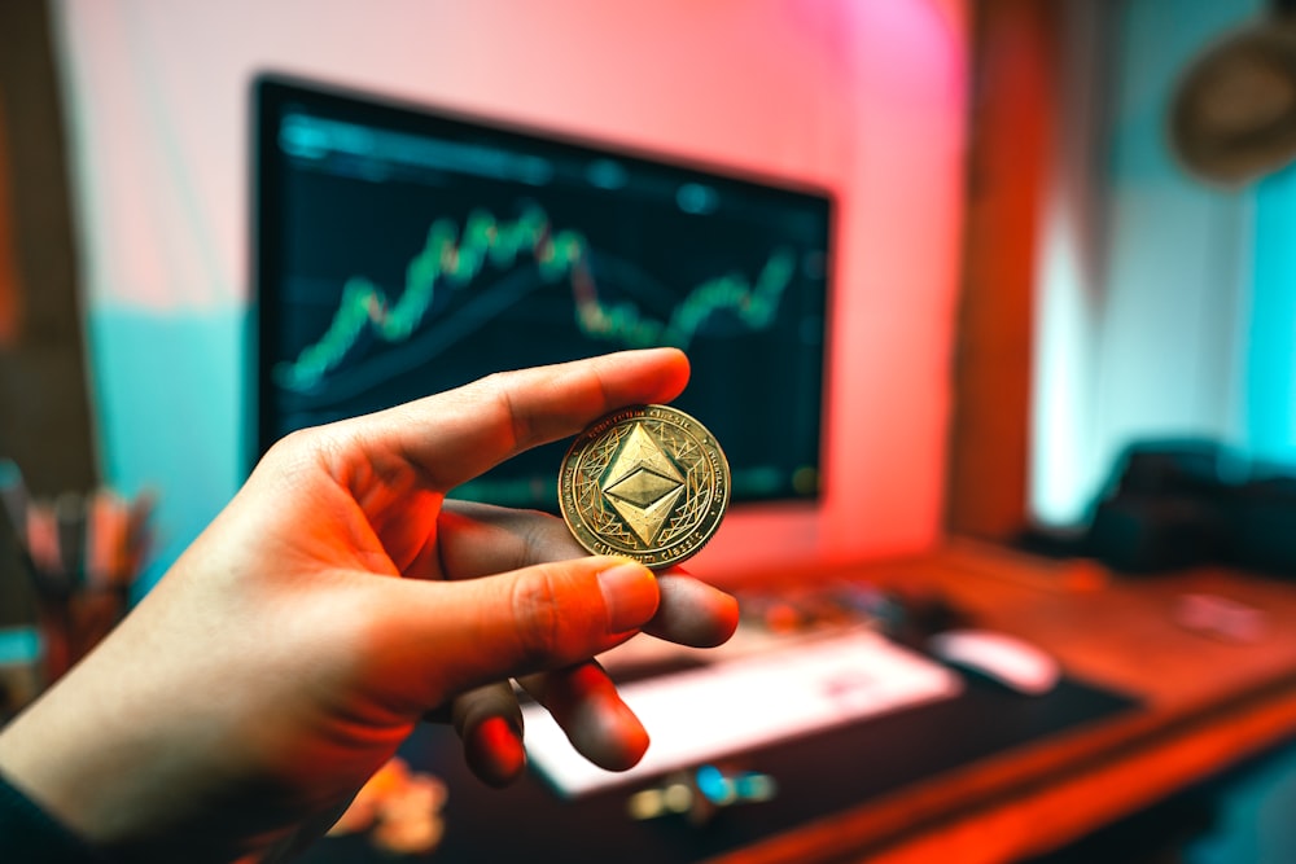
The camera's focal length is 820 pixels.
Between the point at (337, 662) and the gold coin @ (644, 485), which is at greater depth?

The more distant is the gold coin @ (644, 485).

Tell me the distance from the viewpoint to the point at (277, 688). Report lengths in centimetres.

Close to 14.5 cm.

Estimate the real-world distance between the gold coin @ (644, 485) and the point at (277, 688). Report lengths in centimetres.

~8.6 cm

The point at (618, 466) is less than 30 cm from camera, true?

yes

